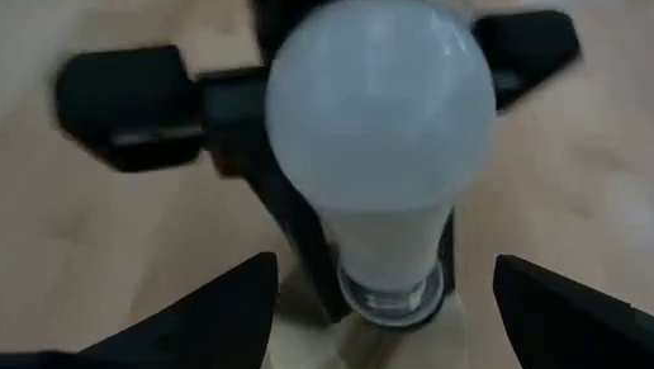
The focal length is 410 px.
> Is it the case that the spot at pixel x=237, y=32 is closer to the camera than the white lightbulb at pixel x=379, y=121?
no
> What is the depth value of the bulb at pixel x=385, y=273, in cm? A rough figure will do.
Close to 12 cm.
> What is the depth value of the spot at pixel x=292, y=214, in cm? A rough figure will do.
14 cm from the camera.
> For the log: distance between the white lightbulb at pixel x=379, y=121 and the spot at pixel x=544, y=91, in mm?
~285 mm
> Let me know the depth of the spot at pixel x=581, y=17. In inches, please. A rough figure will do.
15 in, roughly.
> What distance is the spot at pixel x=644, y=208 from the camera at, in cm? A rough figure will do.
Roughly 25 cm from the viewpoint.
